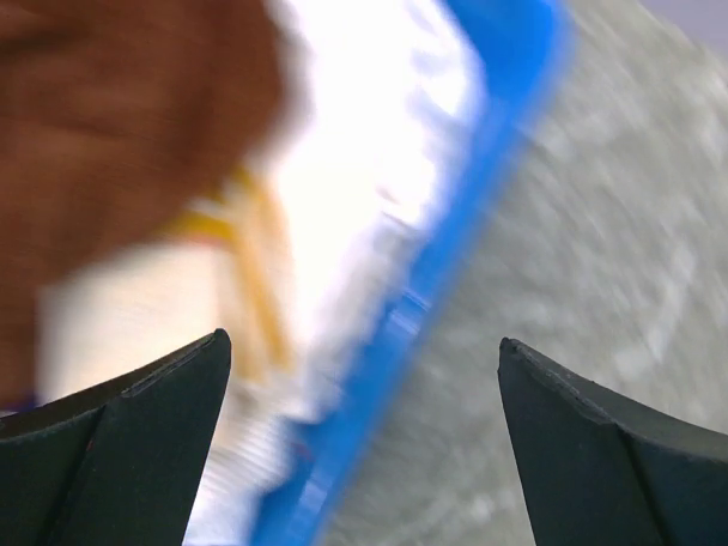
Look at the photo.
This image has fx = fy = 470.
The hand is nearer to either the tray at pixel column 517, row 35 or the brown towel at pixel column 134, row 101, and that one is the brown towel.
